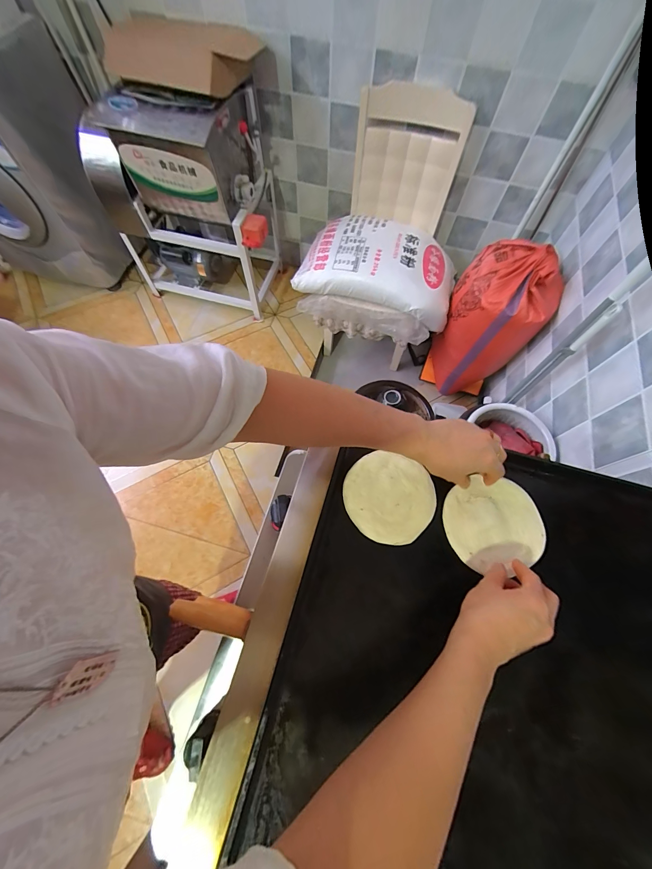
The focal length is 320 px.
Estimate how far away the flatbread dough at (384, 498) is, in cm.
44.4
